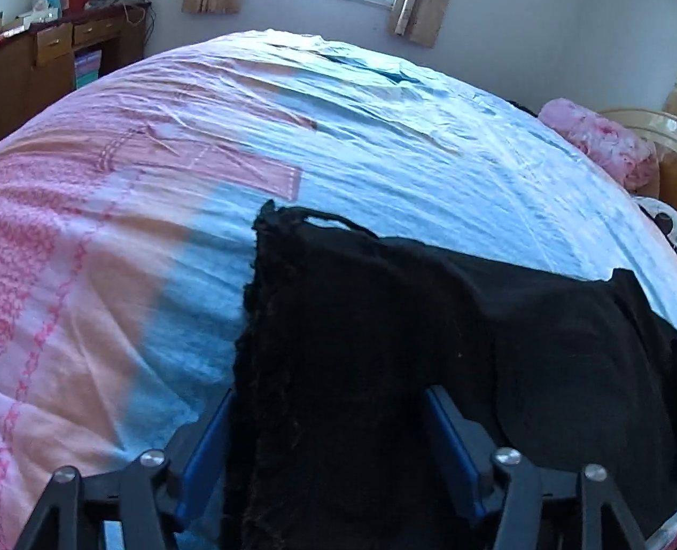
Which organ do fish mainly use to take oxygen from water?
Fish mainly use their gills to take oxygen from water.
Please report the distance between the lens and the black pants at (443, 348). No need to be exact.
113 mm.
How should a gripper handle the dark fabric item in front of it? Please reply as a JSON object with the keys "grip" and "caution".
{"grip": "Pinch a folded edge gently between both fingers and lift slowly.", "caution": "Avoid catching the bedding underneath or pulling on loose threads."}
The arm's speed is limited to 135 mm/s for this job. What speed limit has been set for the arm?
135 mm/s
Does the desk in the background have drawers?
Yes, it does.
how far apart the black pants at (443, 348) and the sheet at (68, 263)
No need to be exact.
168 mm.
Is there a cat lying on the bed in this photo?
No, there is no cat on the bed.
